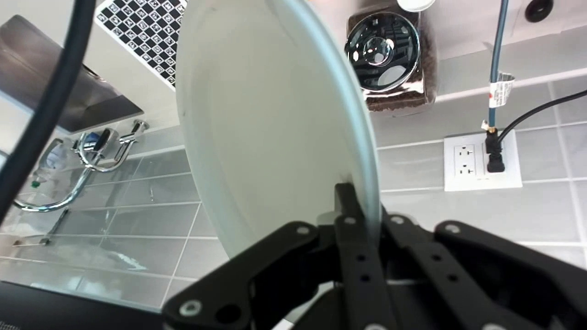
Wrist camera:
Input: The point at [457, 19] or the point at [151, 79]: which one is farther away from the camera?
Output: The point at [151, 79]
Input: checking depth order, the point at [55, 42] or the point at [370, 51] nearer the camera?
Output: The point at [370, 51]
Input: Guess how far the point at [360, 27] is from the lens. A rough figure will do. Write numbers in words.
Output: Twenty-three inches
Input: For the log: distance between the point at [55, 42] and the point at [154, 197]? A rough figure will do. Write numbers in words.
Output: Twenty-one inches
